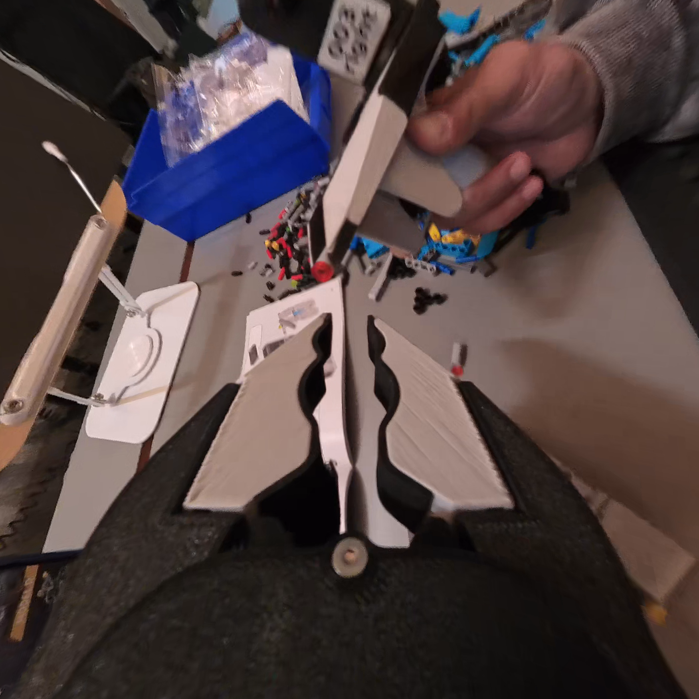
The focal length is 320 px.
The spot at 321,319 closer than the spot at 32,142? Answer yes or no.
Answer:
yes
How far is the spot at 434,451 from where the picture was taken? Answer in m. No need to be exact.
Answer:
0.07 m
In the actual world, the spot at 692,513 is how far from the spot at 321,319? Answer in m. No need to be exact.
Answer:
0.21 m
is the spot at 240,182 closer than 0.25 m to the camera
Answer yes or no.
Answer:
no
Estimate the distance between the camera and the spot at 93,322. Answer in m. No need to be exact.
Answer:
2.17 m
how far away is the spot at 692,513 from the camera in this shot
Answer in m. No need to be exact.
Answer:
0.16 m
